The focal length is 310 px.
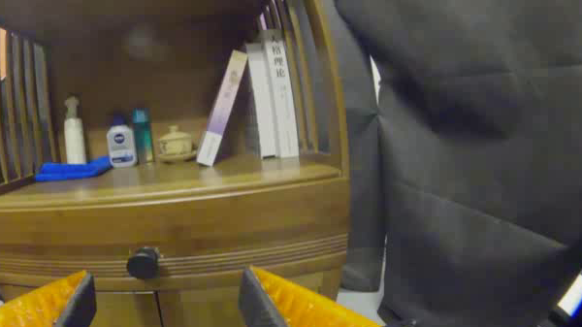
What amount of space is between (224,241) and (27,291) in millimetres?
322

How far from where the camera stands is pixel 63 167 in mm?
486

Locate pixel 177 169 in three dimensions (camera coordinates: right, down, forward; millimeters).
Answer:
(-208, 13, 546)

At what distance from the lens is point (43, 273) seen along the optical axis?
313 millimetres

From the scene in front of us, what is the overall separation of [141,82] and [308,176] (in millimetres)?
487

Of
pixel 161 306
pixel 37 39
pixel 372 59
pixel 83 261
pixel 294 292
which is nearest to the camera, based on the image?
pixel 294 292

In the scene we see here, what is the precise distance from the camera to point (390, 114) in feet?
3.368

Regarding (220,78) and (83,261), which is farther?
(220,78)

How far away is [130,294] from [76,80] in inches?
23.00

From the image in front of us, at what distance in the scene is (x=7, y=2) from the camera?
274 millimetres

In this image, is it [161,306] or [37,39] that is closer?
[161,306]

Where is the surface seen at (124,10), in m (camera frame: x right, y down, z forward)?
(-0.298, -0.354, 0.480)

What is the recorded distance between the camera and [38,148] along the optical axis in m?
0.495

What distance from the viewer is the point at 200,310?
394 mm

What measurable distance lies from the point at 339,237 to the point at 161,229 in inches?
9.67

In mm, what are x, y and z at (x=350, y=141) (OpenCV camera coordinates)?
(216, -85, 1090)

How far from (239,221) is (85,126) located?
502 mm

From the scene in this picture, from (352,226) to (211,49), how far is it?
83.0cm

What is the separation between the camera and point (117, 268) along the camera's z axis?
0.348m

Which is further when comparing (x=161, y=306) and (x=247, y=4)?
(x=247, y=4)

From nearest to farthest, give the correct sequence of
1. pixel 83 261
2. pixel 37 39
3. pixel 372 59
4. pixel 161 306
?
pixel 83 261
pixel 161 306
pixel 37 39
pixel 372 59

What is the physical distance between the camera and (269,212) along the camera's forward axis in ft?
1.302

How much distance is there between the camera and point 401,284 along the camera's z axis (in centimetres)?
95.7
